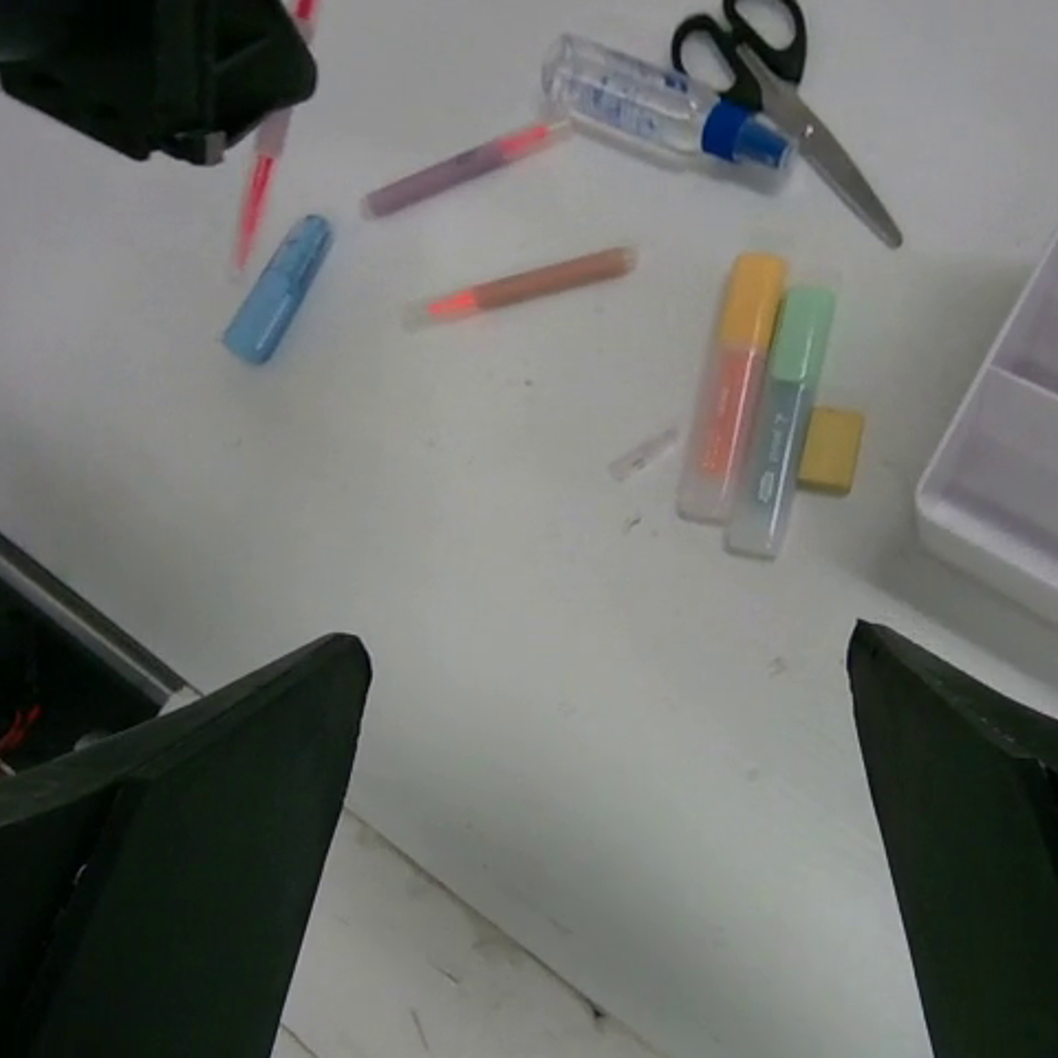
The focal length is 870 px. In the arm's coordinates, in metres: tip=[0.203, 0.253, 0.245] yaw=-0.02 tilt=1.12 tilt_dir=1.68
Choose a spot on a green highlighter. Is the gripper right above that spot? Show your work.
Green highlighter: at (757, 527)
Where the gripper would land: (774, 699)
Error right in the image: about -0.002 m
Error up in the image: about 0.071 m
Image right, in the arm's axes = (cos(yaw), sin(yaw)) = (cos(-0.02), sin(-0.02)) = (1.000, -0.020)
Image up, in the arm's axes = (-sin(yaw), cos(yaw)) = (0.020, 1.000)
Move = error right * image right + error up * image up = -0.002 * (1.000, -0.020) + 0.071 * (0.020, 1.000) = (-0.001, 0.071) m
Goal = tip + move = (0.203, 0.253) + (-0.001, 0.071) = (0.202, 0.324) m
Distance to move = sqrt((-0.001)^2 + 0.071^2) = 0.071 m
Lined up (within 0.02 m)? 0.071 >= 0.02, so no
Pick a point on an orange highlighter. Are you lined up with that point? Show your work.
Orange highlighter: at (728, 397)
Where the gripper would land: (774, 699)
Error right in the image: about -0.012 m
Error up in the image: about 0.126 m
Image right, in the arm's axes = (cos(yaw), sin(yaw)) = (cos(-0.02), sin(-0.02)) = (1.000, -0.020)
Image up, in the arm's axes = (-sin(yaw), cos(yaw)) = (0.020, 1.000)
Move = error right * image right + error up * image up = -0.012 * (1.000, -0.020) + 0.126 * (0.020, 1.000) = (-0.009, 0.126) m
Goal = tip + move = (0.203, 0.253) + (-0.009, 0.126) = (0.194, 0.379) m
Distance to move = sqrt((-0.009)^2 + 0.126^2) = 0.126 m
Lined up (within 0.02 m)? 0.126 >= 0.02, so no
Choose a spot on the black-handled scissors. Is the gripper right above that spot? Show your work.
Black-handled scissors: at (768, 71)
Where the gripper would land: (774, 699)
Error right in the image: about 0.013 m
Error up in the image: about 0.290 m
Image right, in the arm's axes = (cos(yaw), sin(yaw)) = (cos(-0.02), sin(-0.02)) = (1.000, -0.020)
Image up, in the arm's axes = (-sin(yaw), cos(yaw)) = (0.020, 1.000)
Move = error right * image right + error up * image up = 0.013 * (1.000, -0.020) + 0.290 * (0.020, 1.000) = (0.019, 0.290) m
Goal = tip + move = (0.203, 0.253) + (0.019, 0.290) = (0.222, 0.543) m
Distance to move = sqrt(0.019^2 + 0.290^2) = 0.291 m
Lined up (within 0.02 m)? 0.291 >= 0.02, so no
